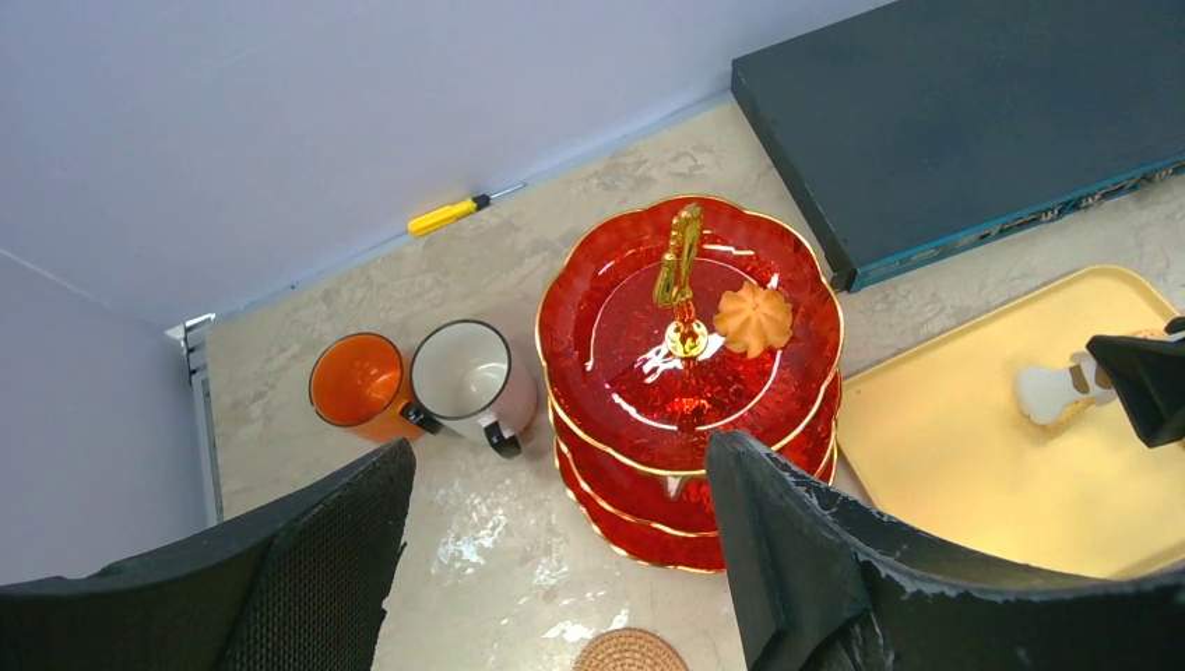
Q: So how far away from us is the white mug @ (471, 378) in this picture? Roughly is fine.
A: Approximately 55cm.
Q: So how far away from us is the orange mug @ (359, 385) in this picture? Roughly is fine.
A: Approximately 57cm.
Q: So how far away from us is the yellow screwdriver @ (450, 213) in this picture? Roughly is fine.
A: Approximately 68cm.
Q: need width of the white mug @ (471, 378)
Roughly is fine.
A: Somewhere near 11cm.
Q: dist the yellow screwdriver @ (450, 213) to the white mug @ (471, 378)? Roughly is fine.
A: They're about 23cm apart.
